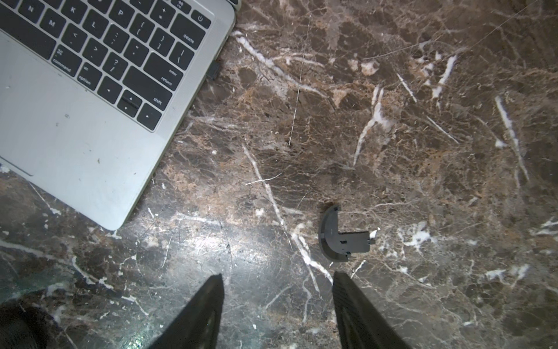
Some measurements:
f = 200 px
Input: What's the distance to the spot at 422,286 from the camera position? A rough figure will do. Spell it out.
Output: Twenty centimetres
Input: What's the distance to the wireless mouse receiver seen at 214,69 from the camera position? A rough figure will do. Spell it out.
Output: Seventeen centimetres
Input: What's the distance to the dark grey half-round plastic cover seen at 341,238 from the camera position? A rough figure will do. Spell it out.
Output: Nineteen centimetres
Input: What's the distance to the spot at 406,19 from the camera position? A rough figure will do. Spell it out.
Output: Seventeen centimetres
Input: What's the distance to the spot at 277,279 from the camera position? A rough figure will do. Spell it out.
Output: Twenty centimetres
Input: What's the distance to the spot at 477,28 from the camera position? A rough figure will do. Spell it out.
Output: Eighteen centimetres
